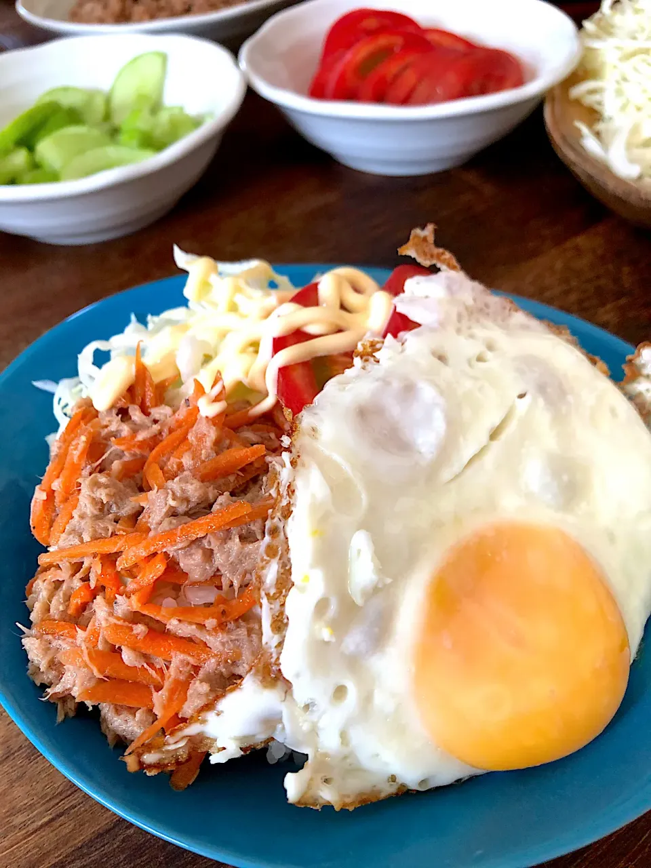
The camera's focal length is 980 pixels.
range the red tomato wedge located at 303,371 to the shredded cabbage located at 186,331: 44 millimetres
